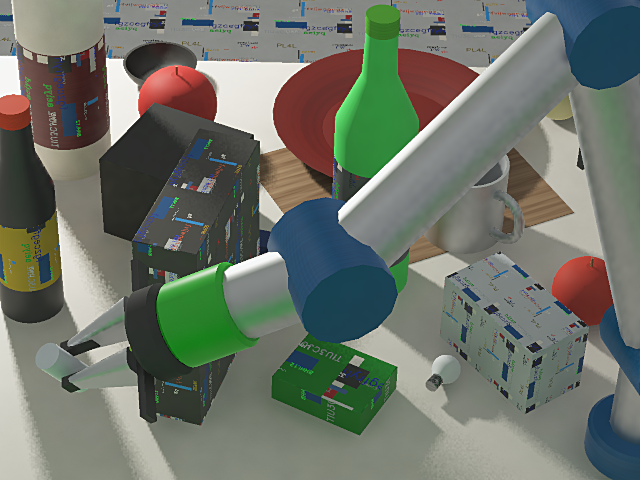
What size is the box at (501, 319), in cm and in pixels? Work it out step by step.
Actual size ≈ 15.1 cm
Opposite edges: (452, 274), (575, 387)
Size in the image = √((575 - 452)² + (387 - 274)²) = 167 px
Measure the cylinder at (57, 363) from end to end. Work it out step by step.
Actual size ≈ 2.9 cm
Opposite edges: (38, 350), (72, 373)
Size in the image = √((72 - 38)² + (373 - 350)²) = 41 px
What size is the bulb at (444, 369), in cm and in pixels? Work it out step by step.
Actual size ≈ 2.9 cm
Opposite edges: (430, 377), (458, 362)
Size in the image = √((458 - 430)² + (377 - 362)²) = 32 px
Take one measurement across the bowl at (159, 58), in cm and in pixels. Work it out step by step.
Actual size ≈ 7.5 cm
Opposite edges: (125, 70), (189, 49)
Size in the image = √((189 - 125)² + (70 - 49)²) = 67 px
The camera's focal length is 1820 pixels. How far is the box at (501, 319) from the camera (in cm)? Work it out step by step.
Depth = focal length · actual size / size in the image = 1820 · 15.1 / 167 = 164.6 cm
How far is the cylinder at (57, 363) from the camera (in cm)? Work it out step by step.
Depth = focal length · actual size / size in the image = 1820 · 2.9 / 41 = 128.7 cm
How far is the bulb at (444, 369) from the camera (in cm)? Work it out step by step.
Depth = focal length · actual size / size in the image = 1820 · 2.9 / 32 = 164.9 cm
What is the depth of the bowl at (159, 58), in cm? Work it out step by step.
Depth = focal length · actual size / size in the image = 1820 · 7.5 / 67 = 203.7 cm
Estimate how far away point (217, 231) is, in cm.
152.6
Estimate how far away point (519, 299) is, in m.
1.635
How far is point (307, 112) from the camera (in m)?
1.952
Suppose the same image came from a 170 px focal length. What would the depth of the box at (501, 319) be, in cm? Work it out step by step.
Depth = focal length · actual size / size in the image = 170 · 15.1 / 167 = 15.4 cm
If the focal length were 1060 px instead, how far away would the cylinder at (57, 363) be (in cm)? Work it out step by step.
Depth = focal length · actual size / size in the image = 1060 · 2.9 / 41 = 75.0 cm
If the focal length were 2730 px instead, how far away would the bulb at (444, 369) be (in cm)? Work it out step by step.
Depth = focal length · actual size / size in the image = 2730 · 2.9 / 32 = 247.4 cm
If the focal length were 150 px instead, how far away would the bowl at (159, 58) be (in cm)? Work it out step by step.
Depth = focal length · actual size / size in the image = 150 · 7.5 / 67 = 16.8 cm
